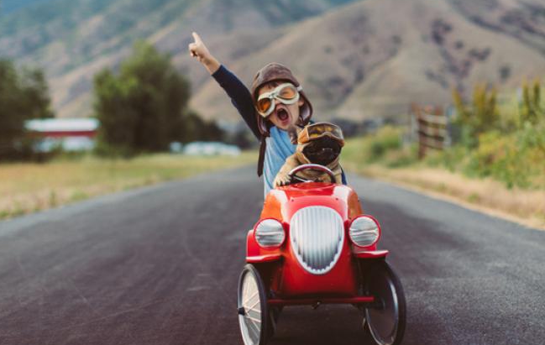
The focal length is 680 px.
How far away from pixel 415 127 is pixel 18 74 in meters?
34.3

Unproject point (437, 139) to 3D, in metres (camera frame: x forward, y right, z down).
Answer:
(27.61, 6.69, -1.33)

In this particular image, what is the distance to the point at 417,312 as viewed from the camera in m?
5.37

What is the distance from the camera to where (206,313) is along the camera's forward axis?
5545mm

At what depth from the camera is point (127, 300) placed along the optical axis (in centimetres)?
607

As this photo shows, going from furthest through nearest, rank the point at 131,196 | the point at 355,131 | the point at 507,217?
1. the point at 355,131
2. the point at 131,196
3. the point at 507,217

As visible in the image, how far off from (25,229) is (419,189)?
11700mm

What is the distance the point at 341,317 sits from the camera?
5.46m

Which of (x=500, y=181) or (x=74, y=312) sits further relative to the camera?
(x=500, y=181)

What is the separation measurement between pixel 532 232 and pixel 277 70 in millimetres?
5830

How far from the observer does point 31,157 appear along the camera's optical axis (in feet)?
154

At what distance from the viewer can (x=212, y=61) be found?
18.2 ft

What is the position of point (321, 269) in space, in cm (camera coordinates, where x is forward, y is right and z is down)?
(436, 31, 62)

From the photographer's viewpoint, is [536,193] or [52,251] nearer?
[52,251]

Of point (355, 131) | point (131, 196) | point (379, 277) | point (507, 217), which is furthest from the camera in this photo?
point (355, 131)

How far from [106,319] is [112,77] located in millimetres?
50508

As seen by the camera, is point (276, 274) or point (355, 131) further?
point (355, 131)

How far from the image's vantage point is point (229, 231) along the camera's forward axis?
35.2ft

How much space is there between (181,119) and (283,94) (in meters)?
70.9

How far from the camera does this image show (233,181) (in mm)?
24725

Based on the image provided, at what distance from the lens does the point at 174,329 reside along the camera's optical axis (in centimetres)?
506

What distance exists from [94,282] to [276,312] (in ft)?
8.79

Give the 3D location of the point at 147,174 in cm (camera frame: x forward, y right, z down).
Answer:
(3202, -584, 8)
